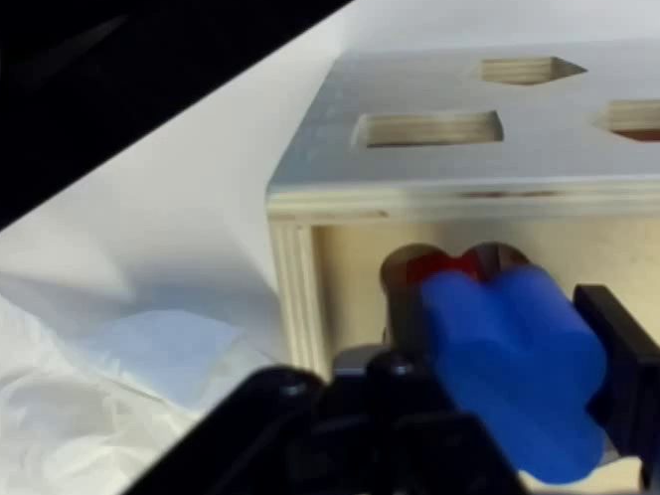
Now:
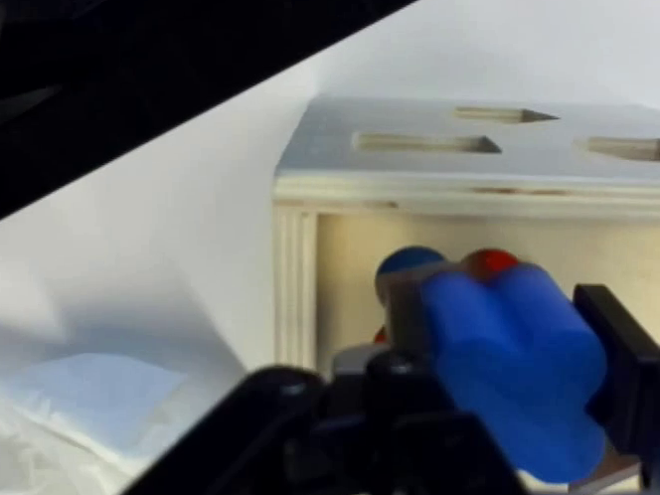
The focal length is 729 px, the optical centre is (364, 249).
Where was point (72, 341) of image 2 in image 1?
[138, 299]
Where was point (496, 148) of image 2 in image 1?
[500, 132]
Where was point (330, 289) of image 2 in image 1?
[336, 288]
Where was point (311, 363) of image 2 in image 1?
[319, 360]
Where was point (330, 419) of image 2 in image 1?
on the gripper
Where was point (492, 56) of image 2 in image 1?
out of view
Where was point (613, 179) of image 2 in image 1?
[609, 176]
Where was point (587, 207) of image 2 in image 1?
[582, 205]
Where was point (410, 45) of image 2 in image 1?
out of view
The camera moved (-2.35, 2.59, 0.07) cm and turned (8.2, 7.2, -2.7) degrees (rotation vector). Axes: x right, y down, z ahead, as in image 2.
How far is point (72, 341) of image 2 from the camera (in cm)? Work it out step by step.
In image 1: (138, 299)
Lens distortion: small
Corrected for the turn = (138, 299) rotated by (-8.2, -7.2, 2.7) degrees = (22, 397)
Parallax in y = 397 - 341 = 56 px
Pixels from centre = 397 - 249 = 148 px
Depth = (focal length * move down - pixels from centre * move ahead) / parallax = (729 * 2.59 - 148 * 0.07) / 56 = (1888.11 - 10.36) / 56 = 1877.75 / 56 = 33.5 cm
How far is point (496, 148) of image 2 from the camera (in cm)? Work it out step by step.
In image 1: (500, 132)
Lens distortion: small
Corrected for the turn = (500, 132) rotated by (-8.2, -7.2, 2.7) degrees = (408, 243)
Parallax in y = 243 - 148 = 95 px
Pixels from centre = 243 - 249 = -6 px
Depth = (focal length * move down - pixels from centre * move ahead) / parallax = (729 * 2.59 - (-6) * 0.07) / 95 = (1888.11 - (-0.42)) / 95 = 1888.53 / 95 = 19.9 cm
